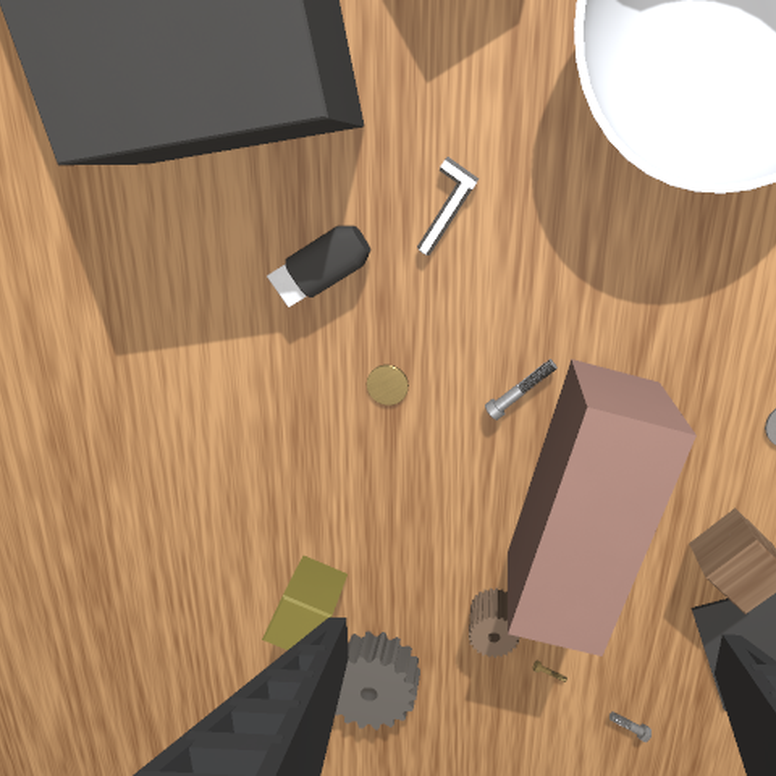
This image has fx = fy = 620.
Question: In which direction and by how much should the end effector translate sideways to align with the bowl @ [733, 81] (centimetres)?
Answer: right: 8

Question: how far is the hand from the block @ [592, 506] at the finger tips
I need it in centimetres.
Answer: 13

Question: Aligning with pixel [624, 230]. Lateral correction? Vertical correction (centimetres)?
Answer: right: 5 / up: 6

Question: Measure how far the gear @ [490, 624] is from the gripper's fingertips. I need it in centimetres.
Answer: 20

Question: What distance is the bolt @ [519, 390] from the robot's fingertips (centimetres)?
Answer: 17

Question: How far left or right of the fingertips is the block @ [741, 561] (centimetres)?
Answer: right: 10

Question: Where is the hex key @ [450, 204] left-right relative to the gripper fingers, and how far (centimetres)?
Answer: left: 3

